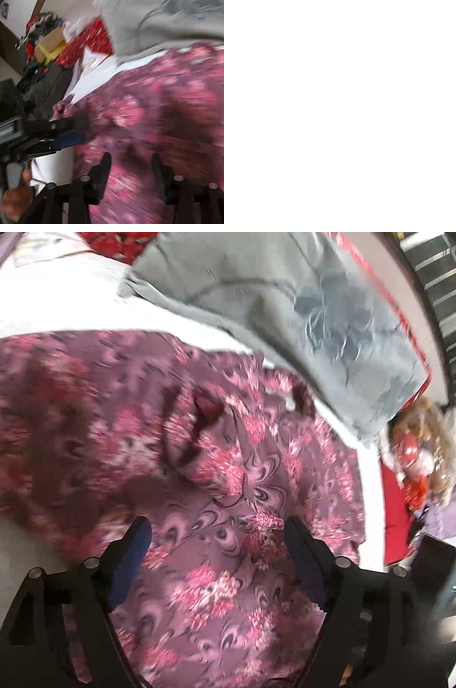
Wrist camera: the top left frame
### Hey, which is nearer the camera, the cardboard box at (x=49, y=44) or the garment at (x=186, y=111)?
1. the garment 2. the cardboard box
1. the garment

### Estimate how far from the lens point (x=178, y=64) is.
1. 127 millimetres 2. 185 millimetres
2. 185 millimetres

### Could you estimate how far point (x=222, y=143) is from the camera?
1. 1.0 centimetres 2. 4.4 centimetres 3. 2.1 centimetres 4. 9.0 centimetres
4. 9.0 centimetres

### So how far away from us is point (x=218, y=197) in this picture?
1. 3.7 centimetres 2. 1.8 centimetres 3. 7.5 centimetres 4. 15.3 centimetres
1. 3.7 centimetres

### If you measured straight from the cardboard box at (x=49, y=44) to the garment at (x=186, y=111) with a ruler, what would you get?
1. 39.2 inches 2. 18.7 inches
1. 39.2 inches

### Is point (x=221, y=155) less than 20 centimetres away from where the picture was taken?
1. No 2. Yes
2. Yes

